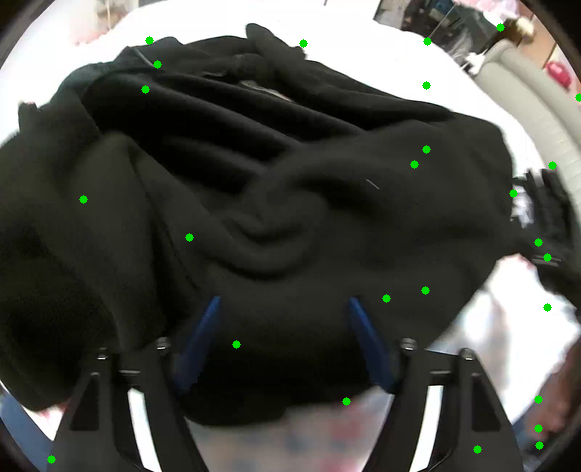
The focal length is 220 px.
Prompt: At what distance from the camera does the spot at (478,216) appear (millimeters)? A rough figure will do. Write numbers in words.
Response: one hundred seventeen millimetres

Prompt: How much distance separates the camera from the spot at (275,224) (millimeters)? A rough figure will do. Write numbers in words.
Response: one hundred thirteen millimetres

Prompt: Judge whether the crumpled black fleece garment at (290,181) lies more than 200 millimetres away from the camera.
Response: no

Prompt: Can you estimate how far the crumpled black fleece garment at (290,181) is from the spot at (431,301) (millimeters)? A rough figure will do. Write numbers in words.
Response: one hundred eight millimetres

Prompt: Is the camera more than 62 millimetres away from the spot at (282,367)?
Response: yes

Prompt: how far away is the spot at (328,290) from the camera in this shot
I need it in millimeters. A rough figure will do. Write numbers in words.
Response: one hundred nine millimetres

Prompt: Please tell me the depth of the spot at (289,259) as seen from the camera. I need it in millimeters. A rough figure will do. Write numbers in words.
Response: one hundred twelve millimetres

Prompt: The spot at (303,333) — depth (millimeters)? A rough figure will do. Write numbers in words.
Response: ninety-nine millimetres

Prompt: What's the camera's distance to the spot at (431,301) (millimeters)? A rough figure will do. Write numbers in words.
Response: one hundred eleven millimetres

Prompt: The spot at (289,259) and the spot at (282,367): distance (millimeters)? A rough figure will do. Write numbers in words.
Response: fifty-five millimetres

